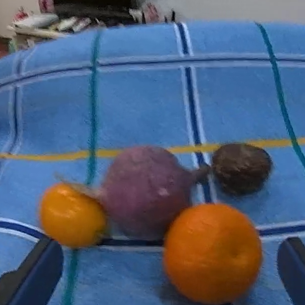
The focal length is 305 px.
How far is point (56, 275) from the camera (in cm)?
10.4
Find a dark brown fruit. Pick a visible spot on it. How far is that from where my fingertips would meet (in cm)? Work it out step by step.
Where the fingertips would meet: pixel (169, 238), depth: about 13.1 cm
Dark brown fruit: pixel (242, 168), depth: about 18.1 cm
Forward = object depth - fingertip depth = 18.1 - 13.1 = 5.0 cm
Right of the fingertips: about 4.4 cm
Down from the fingertips: about -2.9 cm
Distance = sqrt(forward^2 + right^2 + down^2) = sqrt(5.0^2 + 4.4^2 + (-2.9)^2) = 7.3 cm
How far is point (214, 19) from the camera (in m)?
1.40
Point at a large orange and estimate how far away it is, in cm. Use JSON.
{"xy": [211, 252], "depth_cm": 12.1}
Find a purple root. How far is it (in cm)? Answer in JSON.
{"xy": [146, 190], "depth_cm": 14.2}
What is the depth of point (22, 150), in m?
0.23
